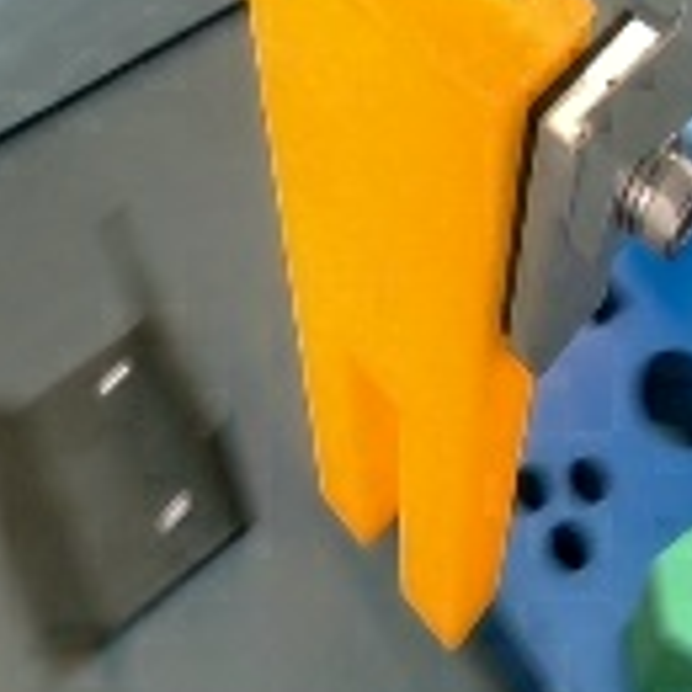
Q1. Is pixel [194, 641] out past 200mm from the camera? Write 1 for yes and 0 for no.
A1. 1

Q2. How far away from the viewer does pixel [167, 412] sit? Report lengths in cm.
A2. Approx. 45.5cm.

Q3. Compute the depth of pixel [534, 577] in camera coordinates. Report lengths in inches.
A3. Approx. 13.8in.

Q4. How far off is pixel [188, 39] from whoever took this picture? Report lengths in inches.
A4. Approx. 23.7in.

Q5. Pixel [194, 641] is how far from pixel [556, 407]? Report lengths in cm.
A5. Approx. 19.2cm.

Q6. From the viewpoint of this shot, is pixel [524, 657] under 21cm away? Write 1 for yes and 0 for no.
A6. 0

